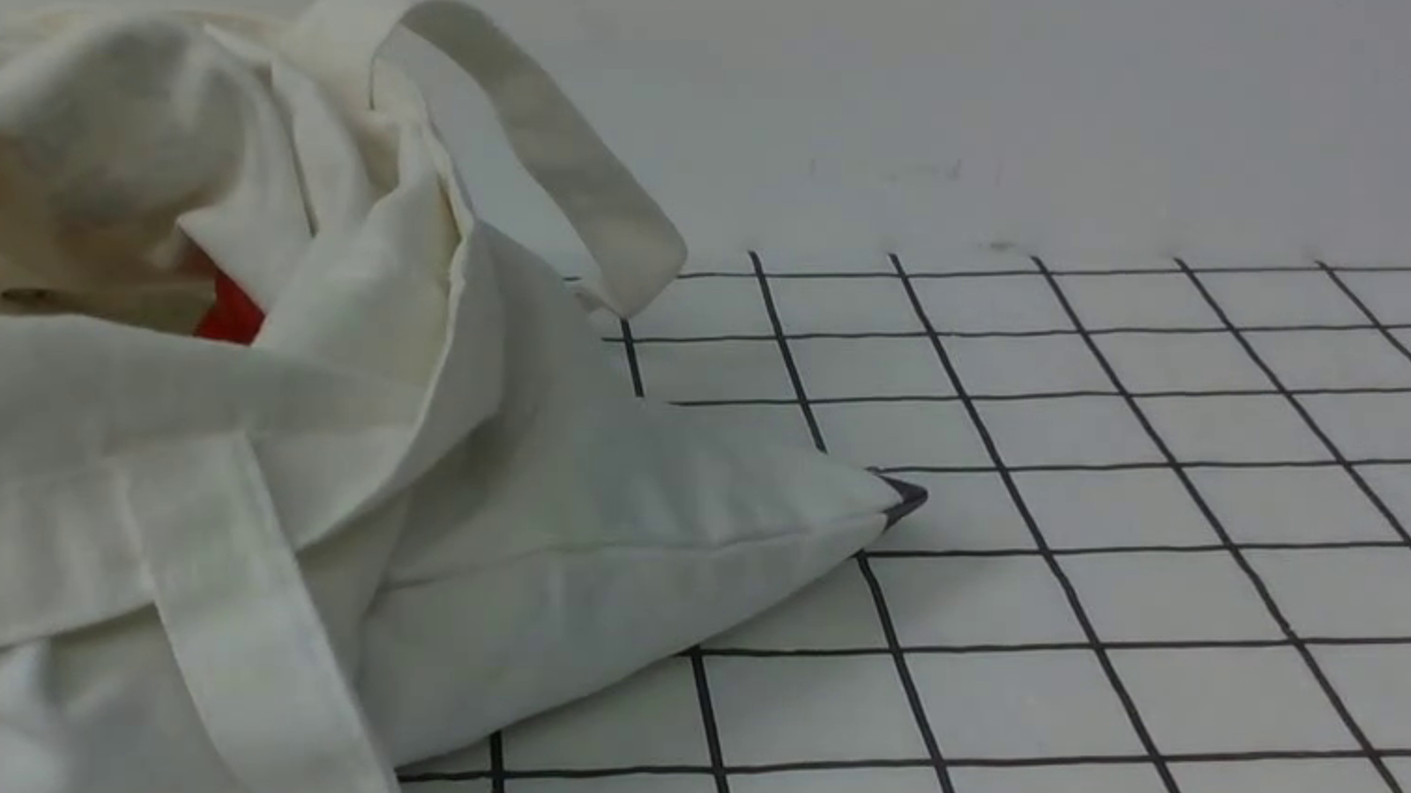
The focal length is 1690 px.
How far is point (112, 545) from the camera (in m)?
0.288
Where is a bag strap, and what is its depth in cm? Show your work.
Position in the image: (267, 683)
Opposite edges: (195, 704), (336, 653)
Size in the image = √((336 - 195)² + (704 - 653)²) = 150 px
True size ≈ 2.6 cm
Distance = focal length × true size / size in the image = 1690 × 2.6 / 150 = 29.3 cm
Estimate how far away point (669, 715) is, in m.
0.379
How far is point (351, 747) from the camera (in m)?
0.296
